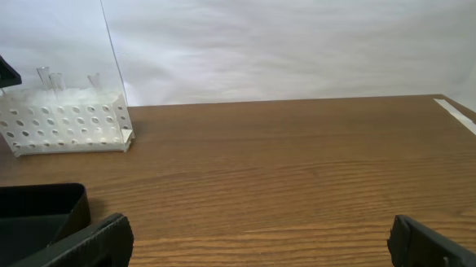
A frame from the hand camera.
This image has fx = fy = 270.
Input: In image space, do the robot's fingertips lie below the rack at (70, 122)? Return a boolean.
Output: True.
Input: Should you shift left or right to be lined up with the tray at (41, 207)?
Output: My answer: left.
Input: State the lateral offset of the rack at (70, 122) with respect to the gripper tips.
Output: 31 centimeters left.
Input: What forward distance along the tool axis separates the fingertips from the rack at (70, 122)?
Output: I'd say 28 centimeters.
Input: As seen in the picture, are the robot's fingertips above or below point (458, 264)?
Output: In the picture, the robot's fingertips are above point (458, 264).
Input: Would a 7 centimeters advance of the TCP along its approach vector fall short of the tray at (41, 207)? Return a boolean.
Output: True
